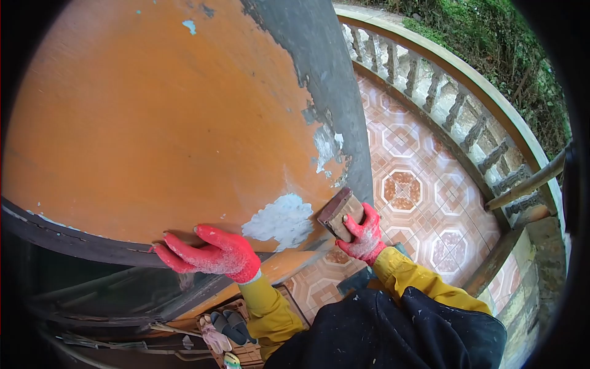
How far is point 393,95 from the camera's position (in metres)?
1.394

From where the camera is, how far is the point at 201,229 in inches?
8.57

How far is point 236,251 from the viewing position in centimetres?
24.2

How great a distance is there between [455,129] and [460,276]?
109.4 centimetres

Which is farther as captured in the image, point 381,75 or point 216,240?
point 381,75

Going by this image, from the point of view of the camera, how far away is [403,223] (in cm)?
113.0

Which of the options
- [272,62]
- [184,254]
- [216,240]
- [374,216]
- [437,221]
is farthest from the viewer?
[437,221]

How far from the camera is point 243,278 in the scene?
27.6 cm

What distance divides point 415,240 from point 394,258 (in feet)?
3.069

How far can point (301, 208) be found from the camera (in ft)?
1.190

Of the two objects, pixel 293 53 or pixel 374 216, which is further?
pixel 374 216

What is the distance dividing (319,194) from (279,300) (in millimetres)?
216

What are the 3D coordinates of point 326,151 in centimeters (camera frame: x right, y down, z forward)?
(5.3, -5.6, 26.7)

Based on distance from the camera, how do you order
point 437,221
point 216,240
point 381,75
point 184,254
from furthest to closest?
1. point 381,75
2. point 437,221
3. point 216,240
4. point 184,254

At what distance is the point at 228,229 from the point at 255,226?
5.6cm

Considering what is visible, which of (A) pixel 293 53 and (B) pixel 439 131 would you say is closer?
(A) pixel 293 53

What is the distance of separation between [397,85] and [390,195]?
1003 mm

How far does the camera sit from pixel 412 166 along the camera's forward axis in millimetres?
1203

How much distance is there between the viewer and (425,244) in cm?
102.1

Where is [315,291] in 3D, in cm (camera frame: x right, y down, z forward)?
(18.4, 73.5, 123.0)

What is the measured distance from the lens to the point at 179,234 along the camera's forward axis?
20.6cm

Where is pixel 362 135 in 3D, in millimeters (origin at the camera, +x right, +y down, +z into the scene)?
(119, -90, 285)

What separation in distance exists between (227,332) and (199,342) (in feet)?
2.637
